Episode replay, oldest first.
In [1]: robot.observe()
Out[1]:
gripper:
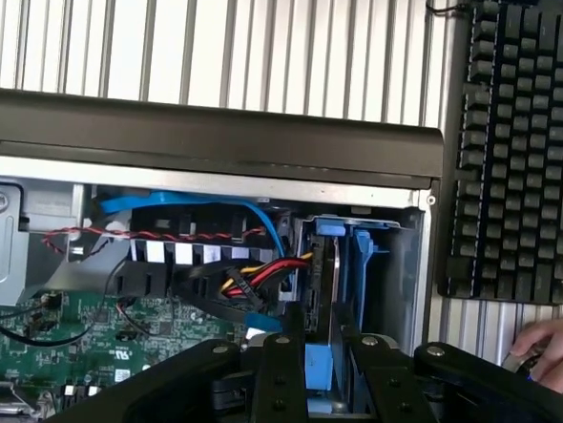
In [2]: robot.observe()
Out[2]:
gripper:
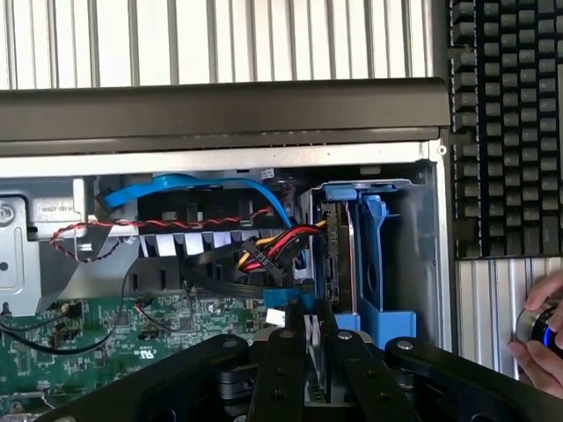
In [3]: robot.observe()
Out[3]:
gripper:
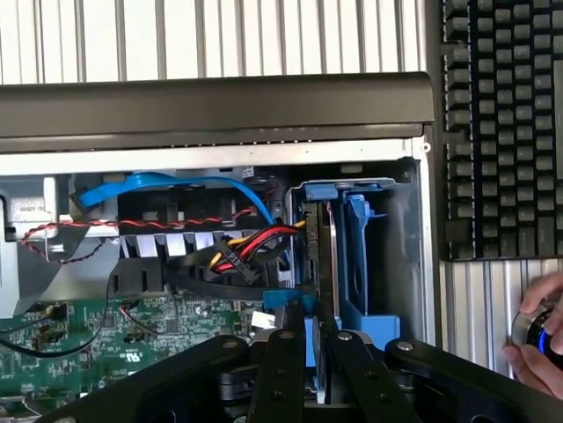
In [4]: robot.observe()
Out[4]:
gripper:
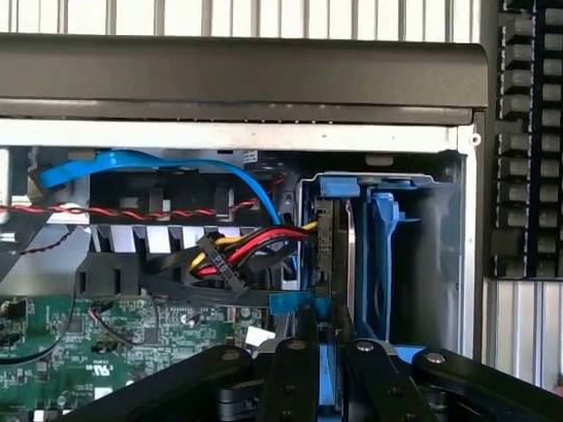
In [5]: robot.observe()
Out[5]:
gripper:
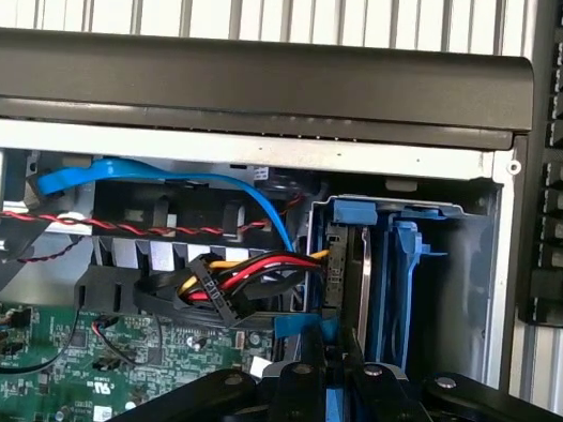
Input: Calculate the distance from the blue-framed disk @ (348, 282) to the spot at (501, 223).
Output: 2.4 inches
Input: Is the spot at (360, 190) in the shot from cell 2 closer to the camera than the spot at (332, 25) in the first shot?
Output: yes
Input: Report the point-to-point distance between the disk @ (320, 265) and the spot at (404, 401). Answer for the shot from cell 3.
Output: 4.8 inches
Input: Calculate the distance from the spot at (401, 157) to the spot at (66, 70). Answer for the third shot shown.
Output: 13.6 inches
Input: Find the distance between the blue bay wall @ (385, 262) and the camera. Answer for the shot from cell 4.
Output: 8.0 inches
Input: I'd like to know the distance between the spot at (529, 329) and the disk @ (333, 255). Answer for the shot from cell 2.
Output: 11.5 inches
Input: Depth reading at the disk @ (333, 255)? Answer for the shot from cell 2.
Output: 7.9 inches
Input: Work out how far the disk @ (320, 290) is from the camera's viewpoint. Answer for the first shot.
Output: 8.8 inches
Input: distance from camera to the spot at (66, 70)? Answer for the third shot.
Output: 13.6 inches
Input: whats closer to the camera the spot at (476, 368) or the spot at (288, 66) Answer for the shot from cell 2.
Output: the spot at (476, 368)
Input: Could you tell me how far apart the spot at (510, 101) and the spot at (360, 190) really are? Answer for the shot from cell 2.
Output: 8.7 inches
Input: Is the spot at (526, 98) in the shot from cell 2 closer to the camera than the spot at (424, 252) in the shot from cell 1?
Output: no
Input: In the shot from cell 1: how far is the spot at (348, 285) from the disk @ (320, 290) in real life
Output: 1.8 inches
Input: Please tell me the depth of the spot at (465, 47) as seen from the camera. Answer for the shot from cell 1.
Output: 14.8 inches
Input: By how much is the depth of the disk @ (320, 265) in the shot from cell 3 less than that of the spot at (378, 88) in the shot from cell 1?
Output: 7.7 inches
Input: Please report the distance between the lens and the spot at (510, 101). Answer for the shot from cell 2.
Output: 12.9 inches
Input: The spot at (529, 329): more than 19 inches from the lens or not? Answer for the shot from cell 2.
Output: no
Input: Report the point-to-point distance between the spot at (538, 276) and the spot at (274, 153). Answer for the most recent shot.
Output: 9.3 inches
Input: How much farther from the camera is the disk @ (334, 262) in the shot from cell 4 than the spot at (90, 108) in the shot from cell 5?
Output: 1.0 inches
